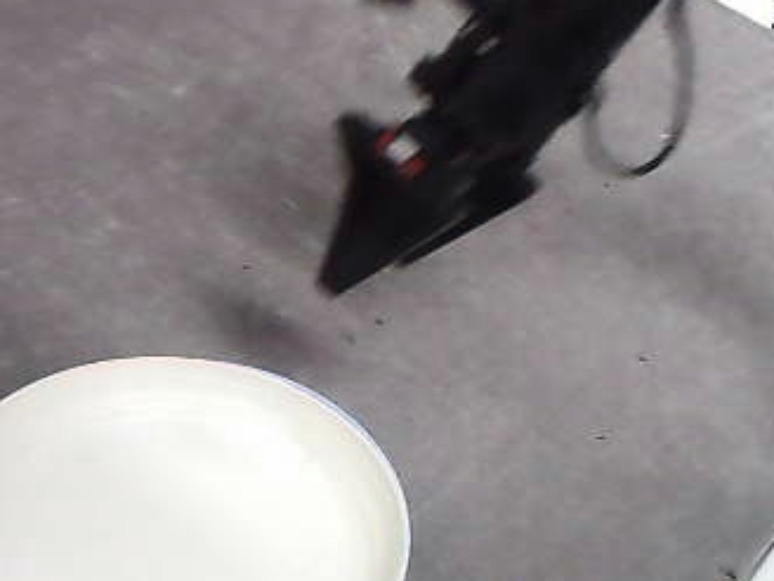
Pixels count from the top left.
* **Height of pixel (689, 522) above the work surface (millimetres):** 0
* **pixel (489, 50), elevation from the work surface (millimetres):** 196
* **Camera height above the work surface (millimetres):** 422
